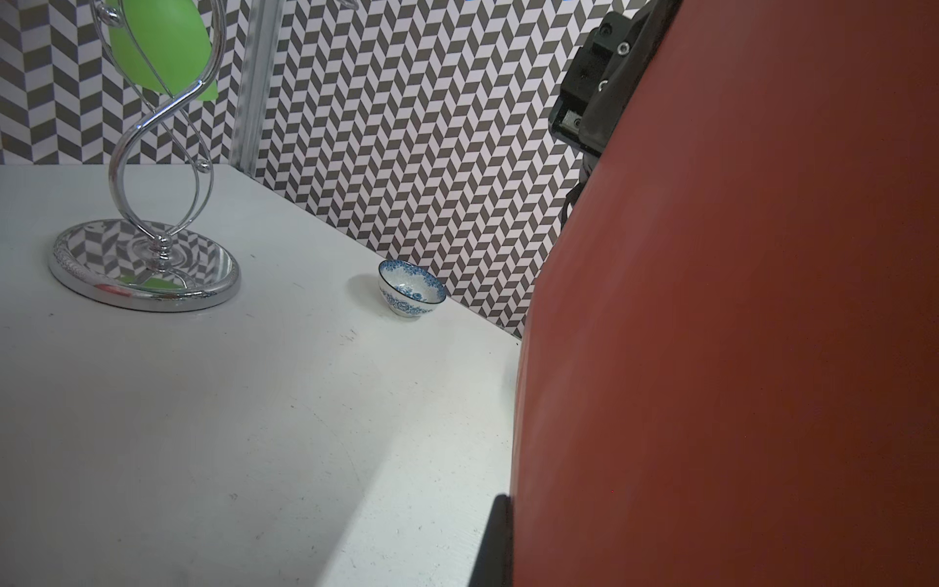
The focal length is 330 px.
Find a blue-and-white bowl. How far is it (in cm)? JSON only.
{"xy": [409, 298], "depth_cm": 52.6}
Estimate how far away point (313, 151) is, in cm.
70.0
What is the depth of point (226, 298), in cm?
39.5
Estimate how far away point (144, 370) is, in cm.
29.8
